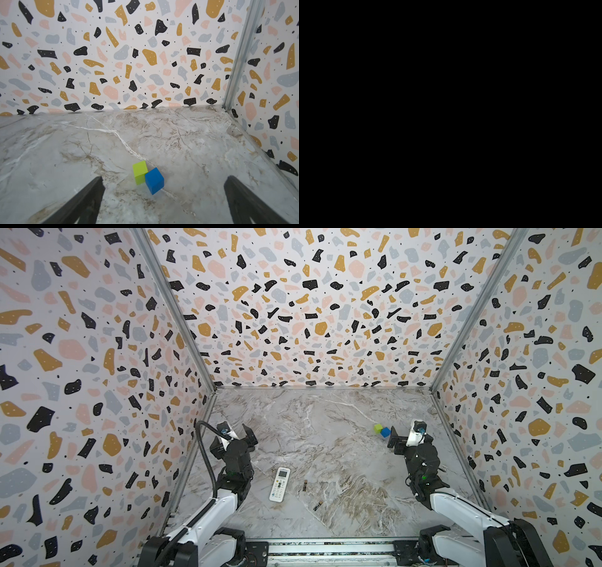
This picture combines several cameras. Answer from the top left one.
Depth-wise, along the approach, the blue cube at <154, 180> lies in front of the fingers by 10.5 centimetres.
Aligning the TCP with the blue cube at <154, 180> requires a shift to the left.
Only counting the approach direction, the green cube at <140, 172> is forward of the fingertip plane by 12.2 centimetres.
